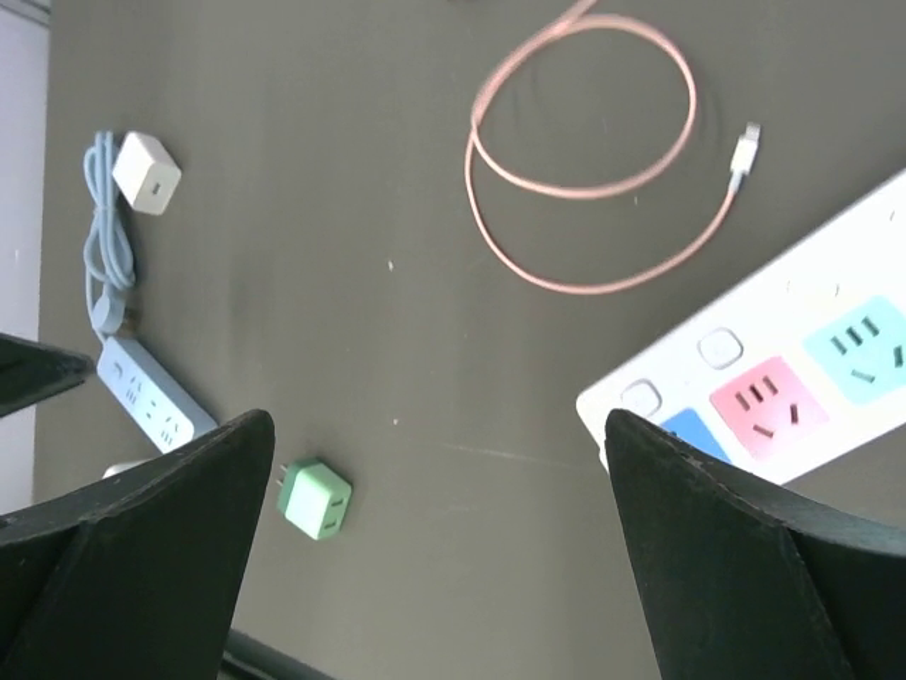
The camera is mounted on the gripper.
Is the white cube adapter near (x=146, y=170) the wrong answer to 'which is more to the right in this image, the white cube adapter or the plug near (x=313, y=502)?' yes
If you sort the plug and the white cube adapter by negative x ascending, which is at index 0, the white cube adapter or the plug? the plug
In a top-to-bottom list of what's in the photo, would the plug be placed after the white cube adapter? yes
If the items were numbered upward starting from the bottom of the picture, which of the white cube adapter or the plug gets the larger number? the white cube adapter
